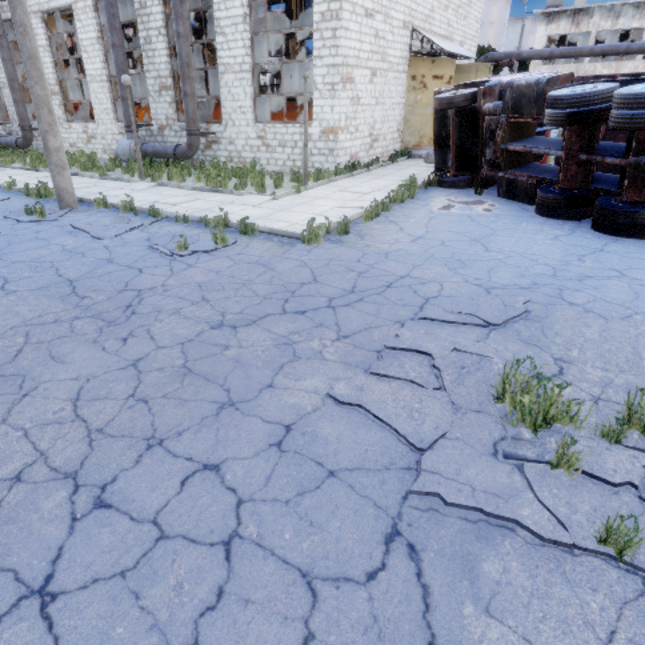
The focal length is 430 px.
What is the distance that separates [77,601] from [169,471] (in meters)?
1.02

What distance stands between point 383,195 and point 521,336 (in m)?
8.78

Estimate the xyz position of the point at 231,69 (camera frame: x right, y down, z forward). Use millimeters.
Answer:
(-3711, -10097, 16851)

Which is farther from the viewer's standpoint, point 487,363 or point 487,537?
point 487,363

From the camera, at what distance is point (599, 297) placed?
21.0 feet

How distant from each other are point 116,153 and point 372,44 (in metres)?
12.8

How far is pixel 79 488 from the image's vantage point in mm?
3053

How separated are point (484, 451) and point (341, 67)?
15019 mm

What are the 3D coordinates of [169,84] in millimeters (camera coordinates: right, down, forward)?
(-6877, -10626, 18600)

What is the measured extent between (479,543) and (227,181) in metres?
14.3

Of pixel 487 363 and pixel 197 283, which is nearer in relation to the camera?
pixel 487 363

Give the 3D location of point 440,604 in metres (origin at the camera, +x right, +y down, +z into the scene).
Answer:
(0.66, 1.60, 2.47)

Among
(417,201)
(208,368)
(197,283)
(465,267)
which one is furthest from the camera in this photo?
(417,201)

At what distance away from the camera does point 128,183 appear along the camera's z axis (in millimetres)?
15245

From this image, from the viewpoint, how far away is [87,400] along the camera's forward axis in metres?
3.97

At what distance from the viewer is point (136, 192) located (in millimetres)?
13596

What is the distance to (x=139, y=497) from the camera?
301cm

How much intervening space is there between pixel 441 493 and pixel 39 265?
766 cm

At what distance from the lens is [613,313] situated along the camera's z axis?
19.5ft

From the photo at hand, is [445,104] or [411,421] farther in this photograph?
[445,104]

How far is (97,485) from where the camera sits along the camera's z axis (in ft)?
10.1

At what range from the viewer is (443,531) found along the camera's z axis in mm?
2897

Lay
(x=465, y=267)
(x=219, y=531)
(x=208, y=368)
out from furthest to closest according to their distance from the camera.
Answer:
(x=465, y=267)
(x=208, y=368)
(x=219, y=531)
